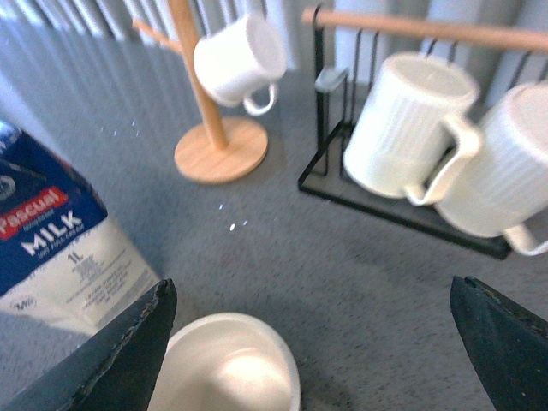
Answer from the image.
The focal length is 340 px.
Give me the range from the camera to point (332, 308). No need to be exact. 313mm
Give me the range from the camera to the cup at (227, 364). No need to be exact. 277mm
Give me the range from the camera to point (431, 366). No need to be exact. 272mm
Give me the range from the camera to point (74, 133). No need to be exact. 566mm
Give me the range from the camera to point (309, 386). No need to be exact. 273mm
